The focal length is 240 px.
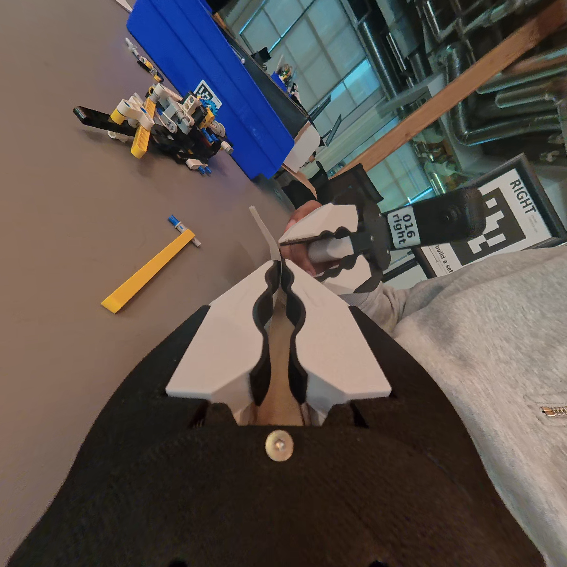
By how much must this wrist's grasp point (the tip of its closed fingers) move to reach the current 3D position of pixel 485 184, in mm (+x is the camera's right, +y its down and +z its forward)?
(524, -241, 463)

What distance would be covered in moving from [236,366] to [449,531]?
2.16 inches

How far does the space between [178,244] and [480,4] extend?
4.516 meters

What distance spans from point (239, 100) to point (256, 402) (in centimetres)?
42.6

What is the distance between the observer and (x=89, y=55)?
0.752ft

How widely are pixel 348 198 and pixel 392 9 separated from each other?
5589mm

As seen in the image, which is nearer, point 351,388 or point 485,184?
point 351,388

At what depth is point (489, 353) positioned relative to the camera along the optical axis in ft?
0.710

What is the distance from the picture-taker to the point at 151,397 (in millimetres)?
63

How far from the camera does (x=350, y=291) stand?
0.647 ft

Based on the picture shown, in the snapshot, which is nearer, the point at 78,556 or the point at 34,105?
the point at 78,556

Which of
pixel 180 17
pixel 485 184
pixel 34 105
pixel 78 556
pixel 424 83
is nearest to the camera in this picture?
pixel 78 556

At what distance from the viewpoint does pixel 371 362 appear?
73 mm

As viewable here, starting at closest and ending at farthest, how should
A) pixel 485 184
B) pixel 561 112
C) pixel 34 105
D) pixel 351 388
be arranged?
pixel 351 388 → pixel 34 105 → pixel 485 184 → pixel 561 112

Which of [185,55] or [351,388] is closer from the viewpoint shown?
[351,388]

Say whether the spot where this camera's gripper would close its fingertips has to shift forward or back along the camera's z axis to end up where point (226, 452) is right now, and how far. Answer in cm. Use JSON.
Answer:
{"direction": "back", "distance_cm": 10.4}

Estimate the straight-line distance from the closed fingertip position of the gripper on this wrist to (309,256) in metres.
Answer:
0.108

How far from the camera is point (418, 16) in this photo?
3483 millimetres

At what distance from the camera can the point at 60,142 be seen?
0.153 m

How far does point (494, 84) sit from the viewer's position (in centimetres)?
226.2

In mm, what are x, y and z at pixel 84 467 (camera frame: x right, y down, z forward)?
(-42, 39, 50)

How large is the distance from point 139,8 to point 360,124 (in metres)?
5.704

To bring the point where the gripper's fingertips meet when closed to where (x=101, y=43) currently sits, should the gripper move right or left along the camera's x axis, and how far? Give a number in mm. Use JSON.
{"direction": "left", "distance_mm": 199}

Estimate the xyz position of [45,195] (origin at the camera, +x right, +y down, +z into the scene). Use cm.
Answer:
(-12.8, -4.7, 12.8)

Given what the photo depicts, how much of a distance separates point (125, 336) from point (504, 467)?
24.3 centimetres

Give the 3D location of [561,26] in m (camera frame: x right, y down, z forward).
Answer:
(2.207, -2.041, 1.886)

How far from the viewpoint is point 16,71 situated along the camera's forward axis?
0.154 meters
